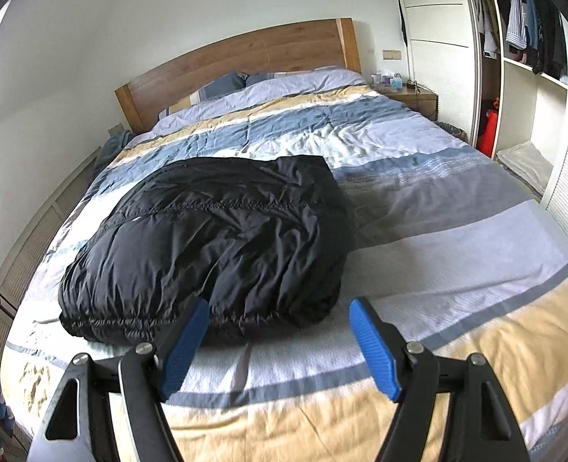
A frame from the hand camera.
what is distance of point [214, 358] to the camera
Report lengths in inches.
11.5

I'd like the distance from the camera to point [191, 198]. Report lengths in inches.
13.8

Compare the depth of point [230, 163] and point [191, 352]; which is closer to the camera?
point [191, 352]

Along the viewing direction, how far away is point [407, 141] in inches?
23.8

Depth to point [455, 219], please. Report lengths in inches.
14.3

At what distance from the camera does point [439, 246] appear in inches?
13.3

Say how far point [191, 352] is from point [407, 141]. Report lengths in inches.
28.7

